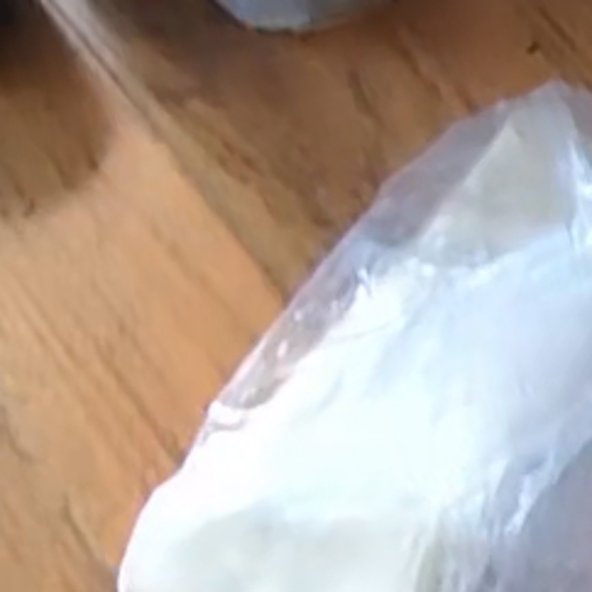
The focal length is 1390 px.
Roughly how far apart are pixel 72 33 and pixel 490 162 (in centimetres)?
23.0

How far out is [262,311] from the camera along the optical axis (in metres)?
0.619

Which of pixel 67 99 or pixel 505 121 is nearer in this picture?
pixel 505 121

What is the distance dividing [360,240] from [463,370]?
0.110 m

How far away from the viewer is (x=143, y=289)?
631mm

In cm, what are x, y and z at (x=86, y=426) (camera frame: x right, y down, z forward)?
(-8.9, 5.5, 60.0)

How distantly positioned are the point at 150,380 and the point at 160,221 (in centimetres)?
7.8

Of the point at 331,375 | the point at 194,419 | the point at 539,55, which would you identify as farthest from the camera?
the point at 539,55

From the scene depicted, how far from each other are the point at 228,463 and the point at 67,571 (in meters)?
0.092

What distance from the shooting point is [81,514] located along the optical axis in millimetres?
583

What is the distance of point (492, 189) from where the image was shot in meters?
0.591

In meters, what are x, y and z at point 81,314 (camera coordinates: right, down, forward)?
(-0.096, 0.008, 0.628)

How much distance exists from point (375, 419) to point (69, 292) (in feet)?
0.608

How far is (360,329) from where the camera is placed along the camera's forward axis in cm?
55.8

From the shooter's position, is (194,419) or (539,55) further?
(539,55)

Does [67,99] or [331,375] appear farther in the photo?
[67,99]

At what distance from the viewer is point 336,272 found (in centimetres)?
59.0

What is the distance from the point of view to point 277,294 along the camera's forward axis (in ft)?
2.044

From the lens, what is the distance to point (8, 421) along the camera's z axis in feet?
1.975

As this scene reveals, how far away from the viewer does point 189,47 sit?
0.685m

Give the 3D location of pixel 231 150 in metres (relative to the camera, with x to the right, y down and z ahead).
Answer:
(-0.031, -0.070, 0.661)

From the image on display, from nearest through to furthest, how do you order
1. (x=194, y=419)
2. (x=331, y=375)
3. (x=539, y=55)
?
(x=331, y=375) → (x=194, y=419) → (x=539, y=55)

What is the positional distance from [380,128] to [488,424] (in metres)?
0.225
